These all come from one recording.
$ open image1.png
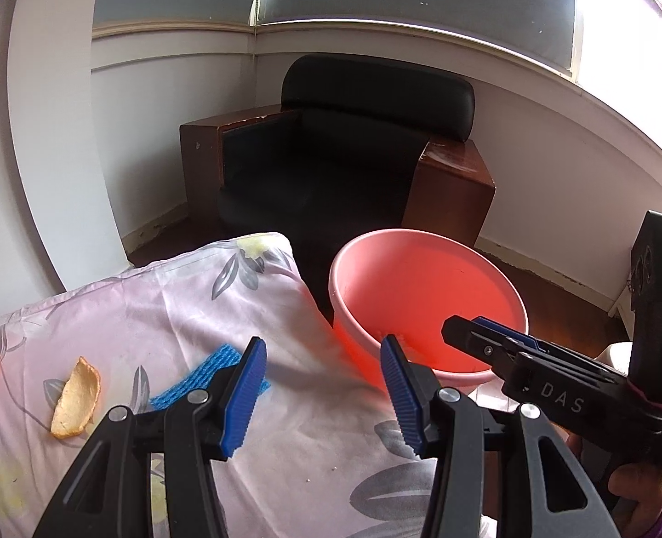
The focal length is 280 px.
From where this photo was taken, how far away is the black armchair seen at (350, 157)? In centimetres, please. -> Approximately 103.0 centimetres.
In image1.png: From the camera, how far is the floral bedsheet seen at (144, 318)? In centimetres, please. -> Approximately 24.6 centimetres.
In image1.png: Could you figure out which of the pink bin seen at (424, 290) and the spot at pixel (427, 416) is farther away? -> The pink bin seen at (424, 290).
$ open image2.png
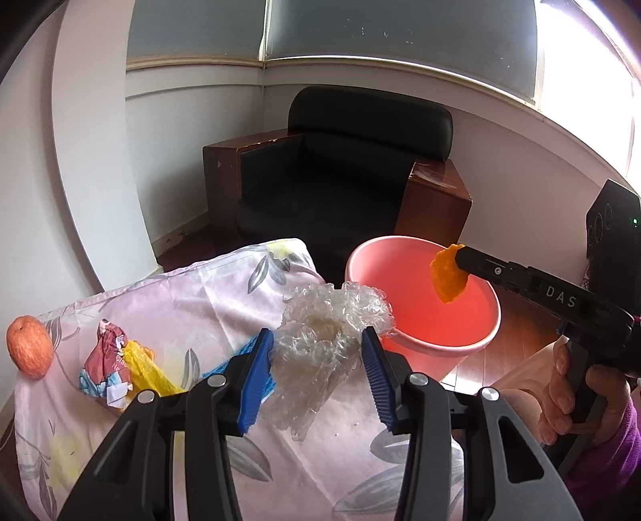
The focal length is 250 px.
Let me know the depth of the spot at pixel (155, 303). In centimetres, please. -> Approximately 27.4 centimetres.
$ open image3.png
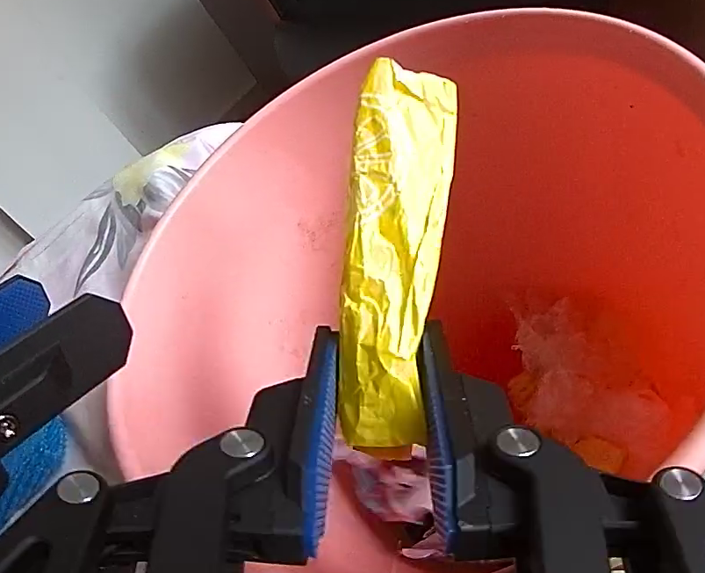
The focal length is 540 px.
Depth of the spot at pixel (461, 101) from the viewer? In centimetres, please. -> Approximately 23.1 centimetres.
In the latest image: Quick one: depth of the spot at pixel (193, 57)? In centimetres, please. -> Approximately 123.2 centimetres.
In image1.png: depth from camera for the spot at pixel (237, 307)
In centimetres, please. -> Approximately 27.8 centimetres.
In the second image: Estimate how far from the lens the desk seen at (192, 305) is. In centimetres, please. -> Approximately 28.1 centimetres.
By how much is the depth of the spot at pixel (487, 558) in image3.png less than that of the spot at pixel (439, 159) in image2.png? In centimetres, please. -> 84.5 centimetres.
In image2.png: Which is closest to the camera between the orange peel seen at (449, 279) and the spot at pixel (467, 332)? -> The orange peel seen at (449, 279).
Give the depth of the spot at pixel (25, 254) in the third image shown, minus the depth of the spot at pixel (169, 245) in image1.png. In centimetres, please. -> -76.0 centimetres.
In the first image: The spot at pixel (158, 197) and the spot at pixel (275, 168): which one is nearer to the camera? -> The spot at pixel (275, 168).
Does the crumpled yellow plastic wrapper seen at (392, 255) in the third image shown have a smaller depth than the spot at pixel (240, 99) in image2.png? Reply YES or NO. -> YES.
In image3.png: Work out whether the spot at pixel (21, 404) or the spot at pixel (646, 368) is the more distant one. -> The spot at pixel (646, 368).
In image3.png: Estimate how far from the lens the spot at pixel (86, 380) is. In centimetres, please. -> Approximately 10.9 centimetres.
